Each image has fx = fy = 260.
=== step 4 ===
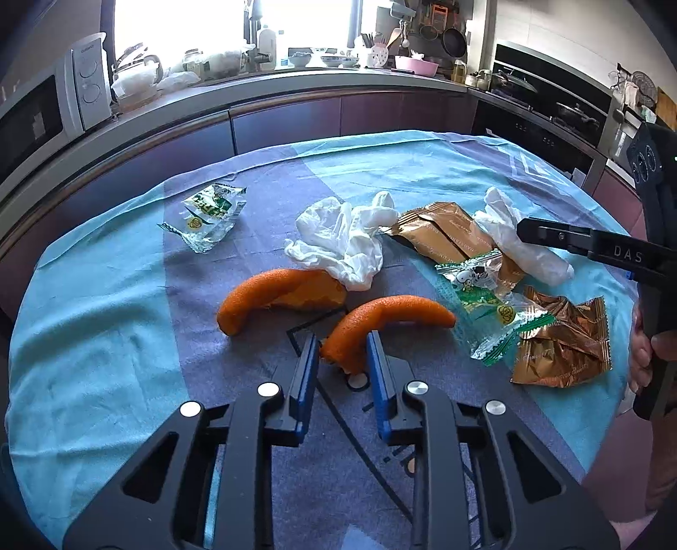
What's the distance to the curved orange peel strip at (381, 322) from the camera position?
Approximately 13.0 cm
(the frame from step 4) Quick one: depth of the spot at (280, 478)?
Approximately 8.9 cm
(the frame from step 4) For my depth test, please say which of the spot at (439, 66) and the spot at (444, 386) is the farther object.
The spot at (439, 66)
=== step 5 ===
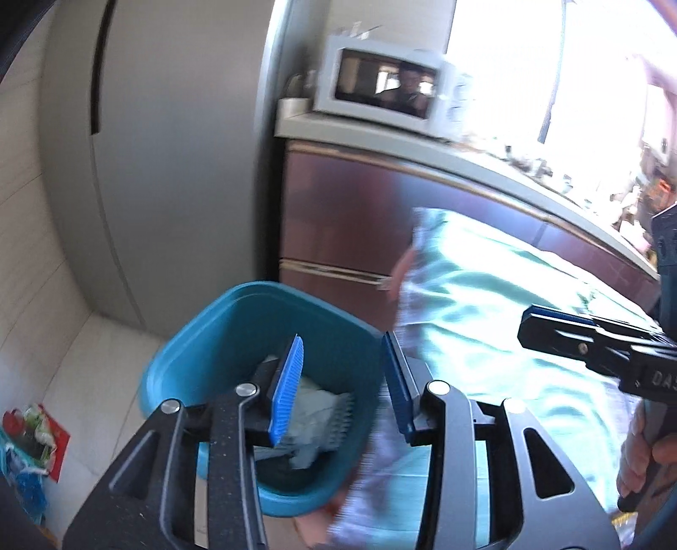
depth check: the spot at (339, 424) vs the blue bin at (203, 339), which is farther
The spot at (339, 424)
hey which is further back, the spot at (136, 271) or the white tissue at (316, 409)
The spot at (136, 271)
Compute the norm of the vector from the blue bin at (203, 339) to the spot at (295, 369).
Approximately 17.8 cm
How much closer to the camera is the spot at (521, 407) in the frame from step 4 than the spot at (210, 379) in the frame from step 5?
13.8 cm
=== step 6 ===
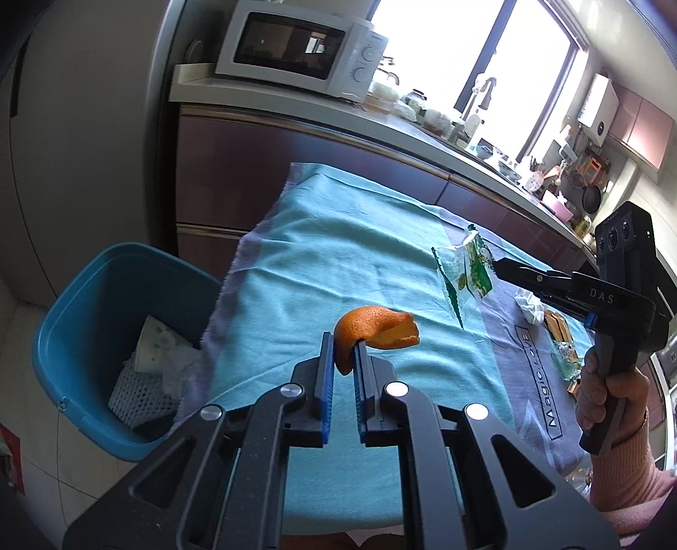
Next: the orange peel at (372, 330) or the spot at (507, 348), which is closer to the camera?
The orange peel at (372, 330)
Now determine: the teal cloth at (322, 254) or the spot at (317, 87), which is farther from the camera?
The spot at (317, 87)
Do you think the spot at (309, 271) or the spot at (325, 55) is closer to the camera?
The spot at (309, 271)
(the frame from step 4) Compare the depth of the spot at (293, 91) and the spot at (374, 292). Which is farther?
The spot at (293, 91)
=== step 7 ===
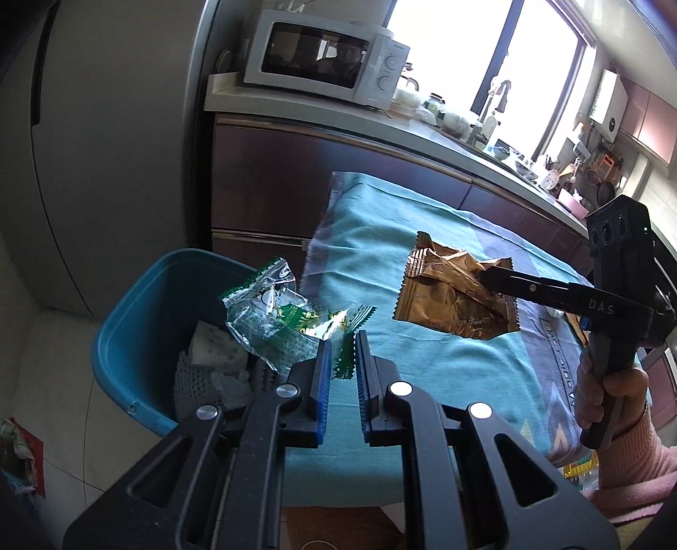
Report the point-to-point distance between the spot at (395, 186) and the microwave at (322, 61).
Approximately 47.7 cm
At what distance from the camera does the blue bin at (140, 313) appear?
Approximately 22.4 cm
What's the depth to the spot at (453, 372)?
Approximately 19.9 cm
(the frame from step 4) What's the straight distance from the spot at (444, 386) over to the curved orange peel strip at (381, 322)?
Approximately 5.2 cm
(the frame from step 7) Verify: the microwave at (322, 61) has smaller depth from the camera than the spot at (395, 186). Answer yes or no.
No
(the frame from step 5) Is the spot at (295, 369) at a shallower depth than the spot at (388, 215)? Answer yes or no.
Yes
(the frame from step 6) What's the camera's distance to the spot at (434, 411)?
Approximately 6.8 cm
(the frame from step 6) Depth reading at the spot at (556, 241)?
Approximately 103.5 cm
